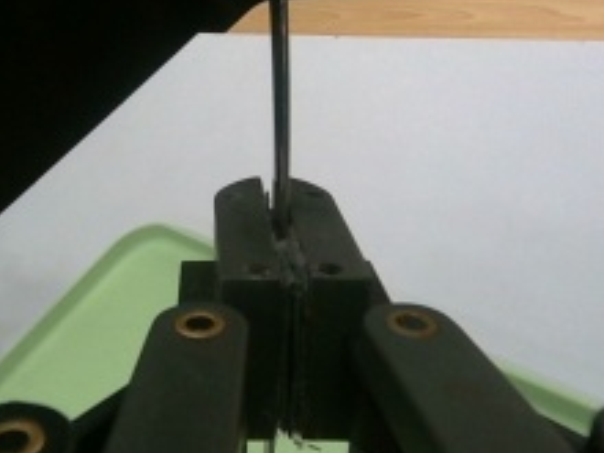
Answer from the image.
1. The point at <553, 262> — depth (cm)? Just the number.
29.5
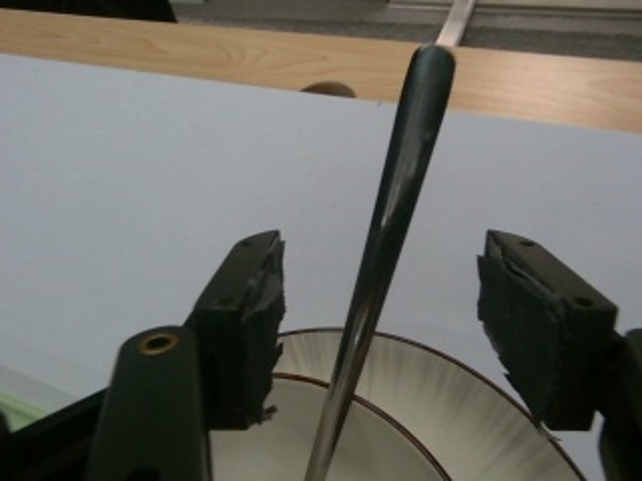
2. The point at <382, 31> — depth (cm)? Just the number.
148.1
